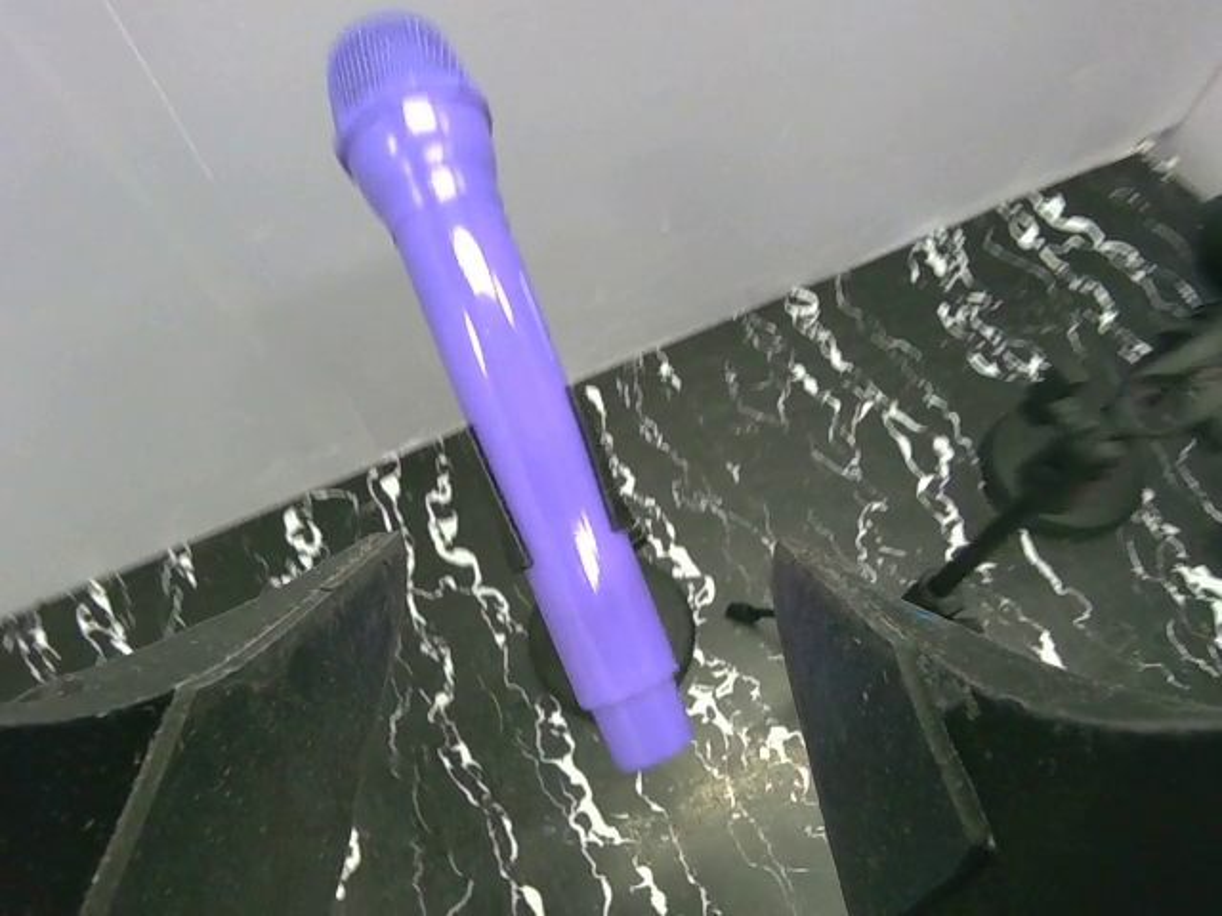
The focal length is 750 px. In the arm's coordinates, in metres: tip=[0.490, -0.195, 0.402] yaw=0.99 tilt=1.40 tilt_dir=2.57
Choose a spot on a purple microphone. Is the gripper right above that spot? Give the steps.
Purple microphone: pixel (413, 124)
Spot straight below the gripper: (605, 648)
Error right in the picture ≈ -0.051 m
Error up in the picture ≈ 0.131 m
Picture right, in the arm's axes = (cos(yaw), sin(yaw)) = (cos(0.99), sin(0.99)) = (0.549, 0.836)
Picture up, in the arm's axes = (-sin(yaw), cos(yaw)) = (-0.836, 0.549)
Move = error right × picture right + error up × picture up = -0.051 × (0.549, 0.836) + 0.131 × (-0.836, 0.549) = (-0.138, 0.029) m
New position = tip + move = (0.490, -0.195) + (-0.138, 0.029) = (0.352, -0.166) m
Distance to move = √((-0.138)² + 0.029²) = 0.141 m
Lined up (within 0.02 m)? 0.141 ≥ 0.02, so no
